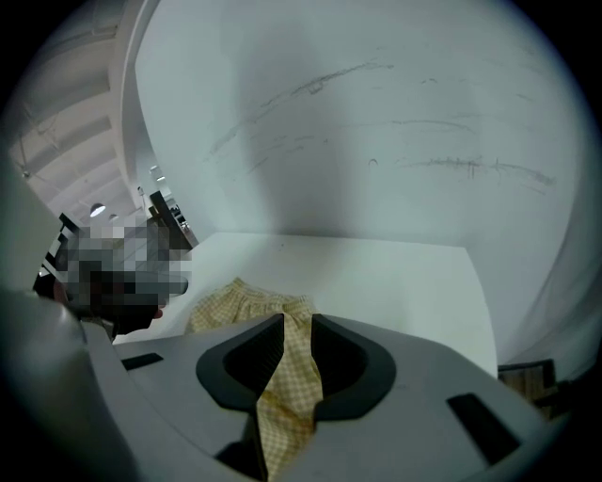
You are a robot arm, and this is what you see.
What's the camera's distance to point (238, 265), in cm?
about 31.7 centimeters
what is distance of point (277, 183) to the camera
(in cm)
about 30.1 centimeters
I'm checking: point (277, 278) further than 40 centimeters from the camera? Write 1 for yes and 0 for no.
0
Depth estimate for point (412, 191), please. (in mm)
about 182 millimeters
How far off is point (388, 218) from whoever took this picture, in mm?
about 225 millimeters
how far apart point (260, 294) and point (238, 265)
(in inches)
about 5.1 inches
